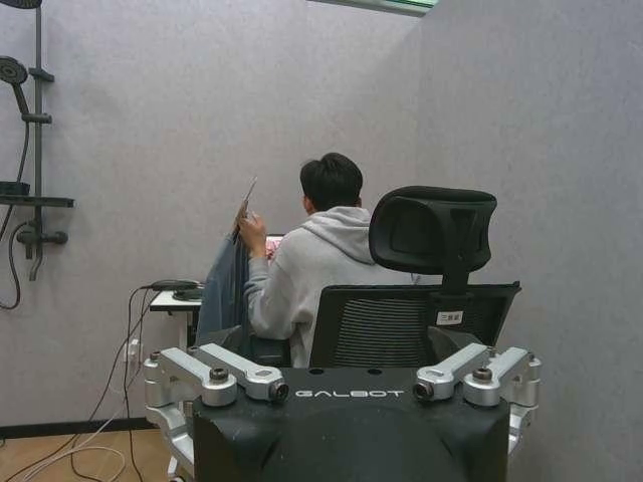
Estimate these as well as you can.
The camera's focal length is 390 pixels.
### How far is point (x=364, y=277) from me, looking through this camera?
Around 103.5 centimeters.

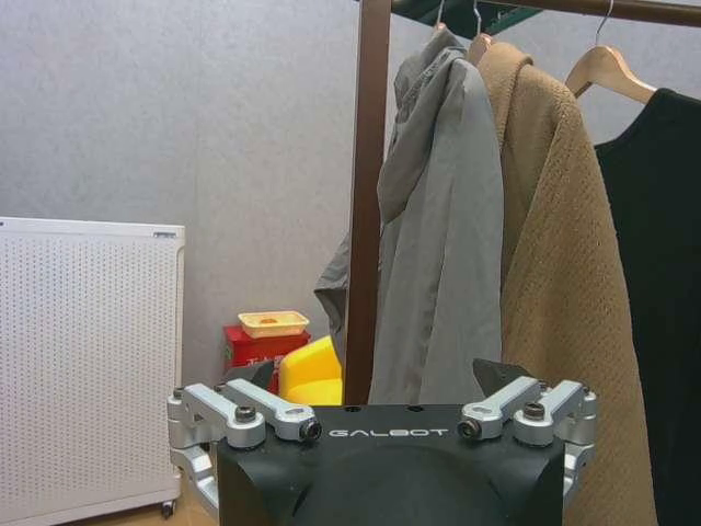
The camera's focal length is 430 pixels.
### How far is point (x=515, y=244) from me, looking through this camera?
Around 38.8 centimeters.

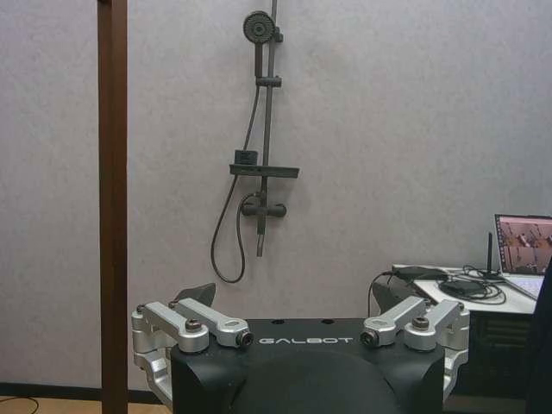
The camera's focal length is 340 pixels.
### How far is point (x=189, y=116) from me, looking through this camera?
Around 148.0 centimeters.

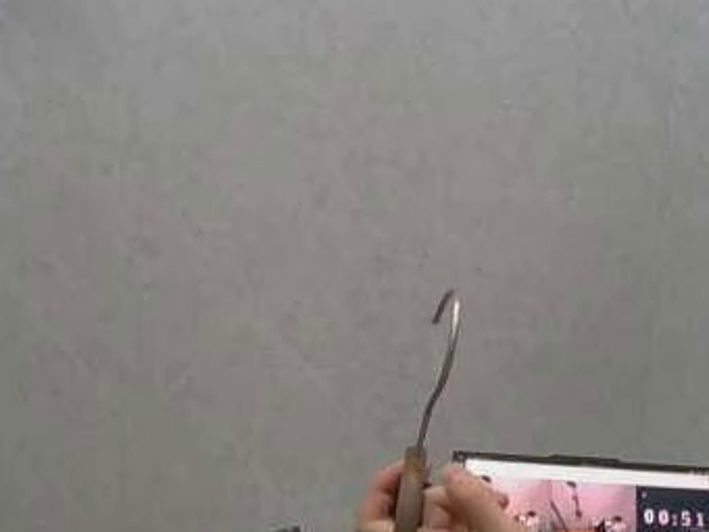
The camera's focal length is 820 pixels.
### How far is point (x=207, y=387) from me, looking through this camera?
Around 127.2 centimeters.

